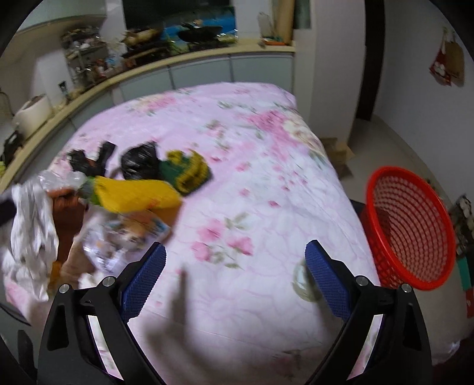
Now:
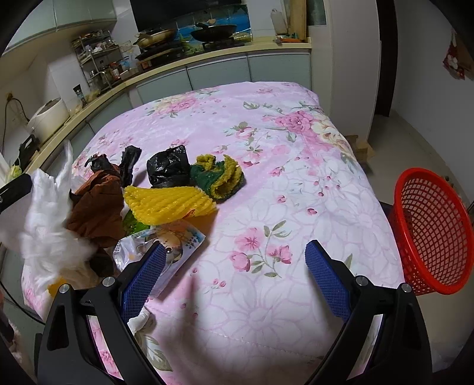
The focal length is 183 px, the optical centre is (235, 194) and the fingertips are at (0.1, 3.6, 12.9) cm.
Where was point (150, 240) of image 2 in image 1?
[119, 230]
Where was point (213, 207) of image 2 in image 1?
[178, 200]
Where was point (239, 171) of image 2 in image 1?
[205, 166]
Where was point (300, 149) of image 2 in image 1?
[268, 146]
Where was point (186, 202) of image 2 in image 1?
[152, 194]
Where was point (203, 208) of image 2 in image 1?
[168, 200]
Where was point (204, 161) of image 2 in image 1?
[173, 156]
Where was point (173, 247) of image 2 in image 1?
[138, 237]
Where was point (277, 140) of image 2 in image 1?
[246, 138]
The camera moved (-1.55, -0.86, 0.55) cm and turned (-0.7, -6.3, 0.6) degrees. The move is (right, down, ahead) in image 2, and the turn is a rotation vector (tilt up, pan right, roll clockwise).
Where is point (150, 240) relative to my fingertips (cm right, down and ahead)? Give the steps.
Same point in image 1: (119, 230)
Lens distortion: too large to triangulate
Estimated depth ≈ 14.1 cm
Right of the camera ≈ -7.3 cm
Down from the camera ≈ 3.9 cm
From the fingertips = (right, down, depth) − fingertips = (-7.3, 3.9, 14.1) − (0.1, 3.6, 12.9) = (-7.4, 0.3, 1.2) cm
Is that point where the fingertips would close? no
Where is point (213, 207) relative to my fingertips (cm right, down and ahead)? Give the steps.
Same point in image 1: (178, 200)
Lens distortion: too large to triangulate
Estimated depth ≈ 17.2 cm
Right of the camera = (x − centre x) × depth ÷ focal length = (213 − 235) × 17.2 ÷ 183 = -2.1 cm
Down from the camera = (y − centre y) × depth ÷ focal length = (207 − 194) × 17.2 ÷ 183 = 1.2 cm
From the fingertips = (right, down, depth) − fingertips = (-2.1, 1.2, 17.2) − (0.1, 3.6, 12.9) = (-2.2, -2.4, 4.3) cm
Is that point where the fingertips would close? no
